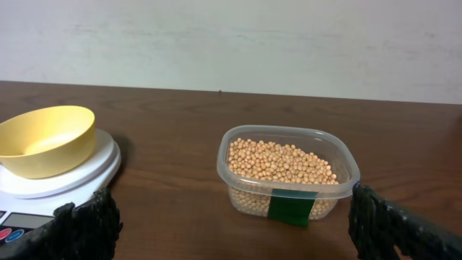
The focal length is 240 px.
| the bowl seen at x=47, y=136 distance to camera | 33.3 cm |
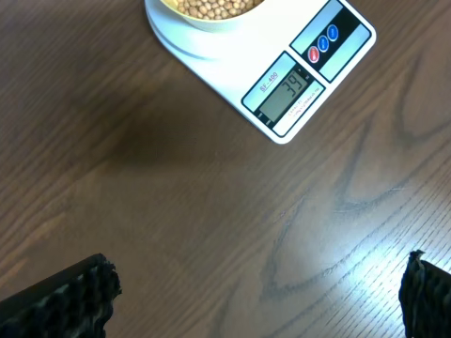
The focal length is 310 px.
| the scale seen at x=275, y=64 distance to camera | 29.7 cm |
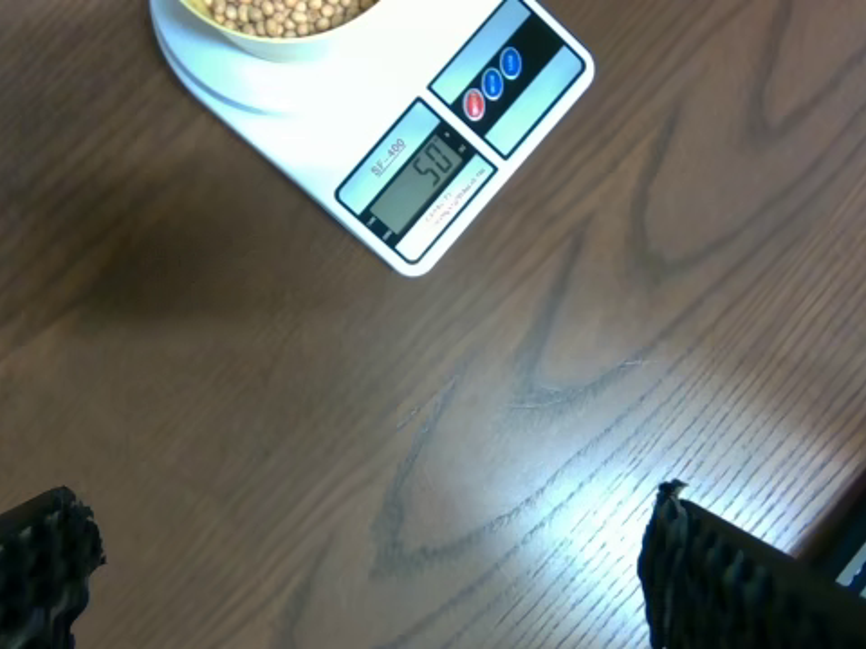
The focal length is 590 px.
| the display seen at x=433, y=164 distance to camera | 29.9 cm |
